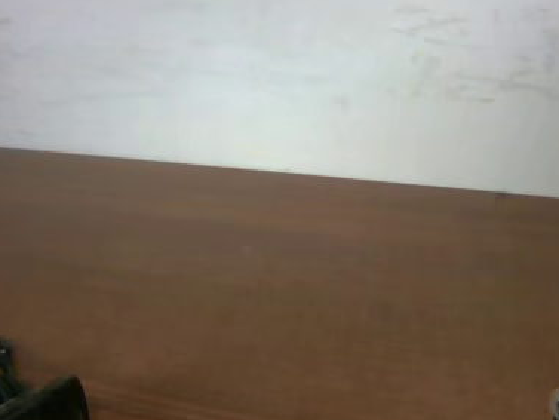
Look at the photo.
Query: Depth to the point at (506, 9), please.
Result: approx. 49.6 cm
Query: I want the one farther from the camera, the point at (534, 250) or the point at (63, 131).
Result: the point at (63, 131)
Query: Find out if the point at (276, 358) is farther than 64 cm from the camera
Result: no
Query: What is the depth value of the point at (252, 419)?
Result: approx. 29.5 cm
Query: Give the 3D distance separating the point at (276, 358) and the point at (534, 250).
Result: approx. 29.1 cm
